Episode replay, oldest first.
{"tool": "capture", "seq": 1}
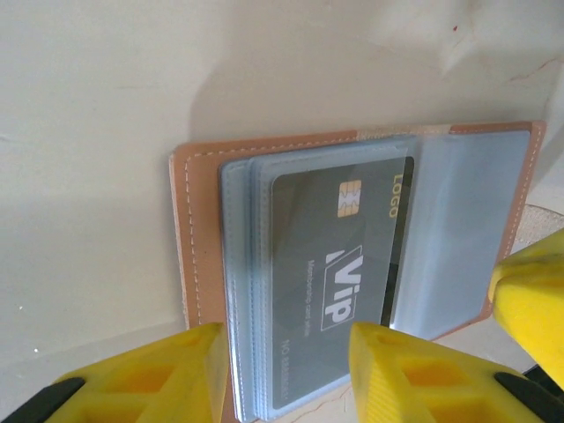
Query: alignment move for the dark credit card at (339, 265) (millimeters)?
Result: 17 millimeters to the right; 5 millimeters up.
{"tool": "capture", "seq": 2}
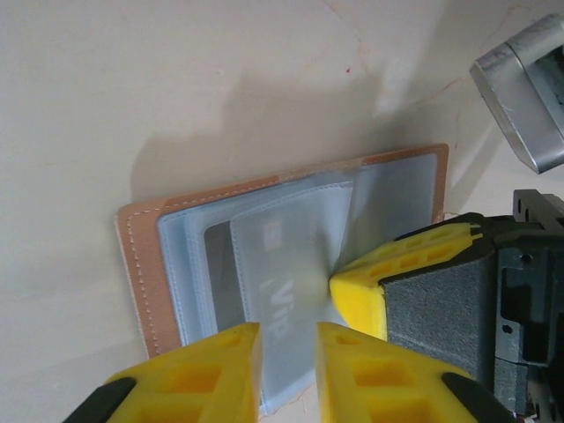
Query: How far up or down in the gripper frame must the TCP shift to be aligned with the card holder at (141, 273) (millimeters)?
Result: 4 millimeters up.
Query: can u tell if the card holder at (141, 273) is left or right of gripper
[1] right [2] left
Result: 2
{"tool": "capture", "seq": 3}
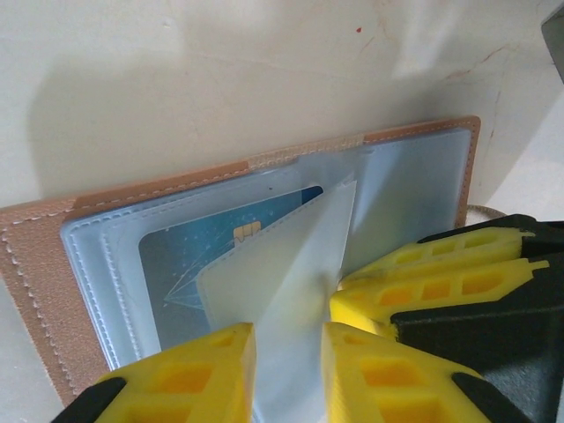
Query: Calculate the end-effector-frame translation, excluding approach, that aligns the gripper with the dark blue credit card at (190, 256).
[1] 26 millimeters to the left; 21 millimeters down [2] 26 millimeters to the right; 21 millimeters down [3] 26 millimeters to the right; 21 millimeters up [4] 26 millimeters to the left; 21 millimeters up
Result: 4
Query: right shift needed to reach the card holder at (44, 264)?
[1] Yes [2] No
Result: 2
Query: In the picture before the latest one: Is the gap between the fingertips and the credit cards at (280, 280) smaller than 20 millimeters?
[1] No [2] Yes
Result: 1
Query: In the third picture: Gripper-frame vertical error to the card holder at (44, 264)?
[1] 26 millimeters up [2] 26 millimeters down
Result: 1
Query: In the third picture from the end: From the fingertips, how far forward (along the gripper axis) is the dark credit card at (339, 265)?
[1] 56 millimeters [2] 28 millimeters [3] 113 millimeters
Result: 2
